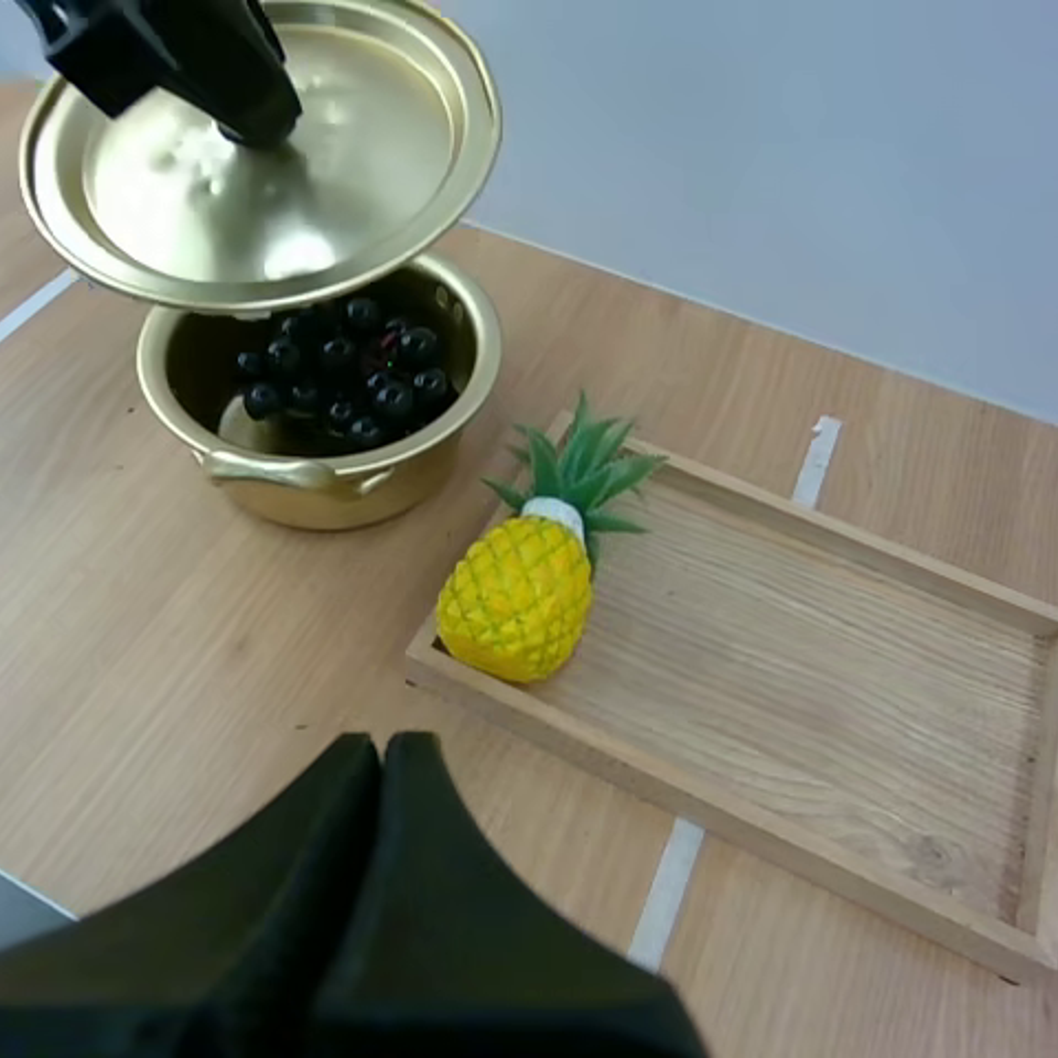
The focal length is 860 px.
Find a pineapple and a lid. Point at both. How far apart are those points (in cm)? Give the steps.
Pineapple: at (512, 607), depth ~ 32.5 cm
Lid: at (175, 214), depth ~ 29.7 cm
Offset in the image plane ~ 18.2 cm
Depth offset = 32.5 - 29.7 = 2.8 cm
Total distance = sqrt(offset in the image plane**2 + depth offset**2) = sqrt(18.2**2 + 2.8**2) = 18.4 cm
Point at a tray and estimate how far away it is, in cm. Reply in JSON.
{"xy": [845, 704], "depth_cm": 36.9}
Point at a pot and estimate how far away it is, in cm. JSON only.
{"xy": [287, 483], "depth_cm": 32.5}
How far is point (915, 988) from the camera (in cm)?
31.2
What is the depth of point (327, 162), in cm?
30.5
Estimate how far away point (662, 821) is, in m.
0.344
